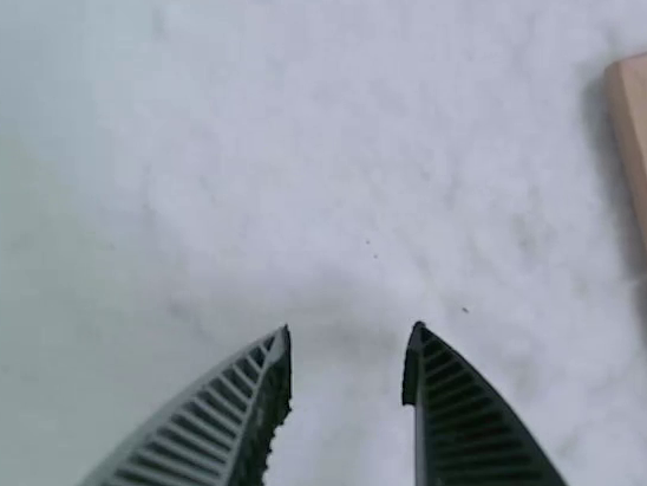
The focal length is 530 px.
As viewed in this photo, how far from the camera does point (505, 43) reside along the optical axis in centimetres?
13.7

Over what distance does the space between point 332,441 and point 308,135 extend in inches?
3.19

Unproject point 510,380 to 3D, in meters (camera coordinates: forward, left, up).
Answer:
(0.137, -0.048, -0.035)

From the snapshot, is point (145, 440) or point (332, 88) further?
point (332, 88)

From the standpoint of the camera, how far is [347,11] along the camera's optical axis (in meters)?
0.140

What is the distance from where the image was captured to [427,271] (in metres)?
0.139

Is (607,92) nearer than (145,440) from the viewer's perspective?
No

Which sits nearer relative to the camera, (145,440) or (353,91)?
(145,440)

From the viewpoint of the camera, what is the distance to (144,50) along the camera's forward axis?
146 millimetres

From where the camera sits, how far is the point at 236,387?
0.106 meters

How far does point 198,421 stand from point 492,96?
10.4cm

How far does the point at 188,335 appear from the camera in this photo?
0.144m

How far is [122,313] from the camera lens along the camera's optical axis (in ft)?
0.480

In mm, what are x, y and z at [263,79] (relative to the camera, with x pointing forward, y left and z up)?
(143, 16, 43)

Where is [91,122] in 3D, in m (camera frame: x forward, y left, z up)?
(0.147, 0.064, 0.033)

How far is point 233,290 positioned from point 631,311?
0.334 feet

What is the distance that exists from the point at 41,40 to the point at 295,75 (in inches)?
2.83

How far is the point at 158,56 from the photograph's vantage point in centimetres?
14.5

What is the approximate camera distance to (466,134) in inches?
5.42

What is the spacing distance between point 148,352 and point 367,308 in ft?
0.201

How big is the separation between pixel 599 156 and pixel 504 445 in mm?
83
